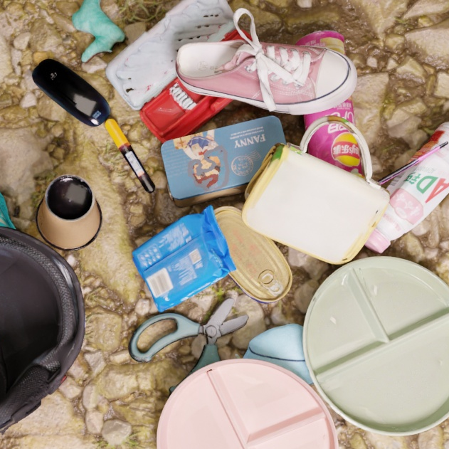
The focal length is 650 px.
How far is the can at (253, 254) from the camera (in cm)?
88.5
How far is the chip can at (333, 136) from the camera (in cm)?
89.7
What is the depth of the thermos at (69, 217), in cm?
87.0
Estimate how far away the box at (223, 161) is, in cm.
90.1
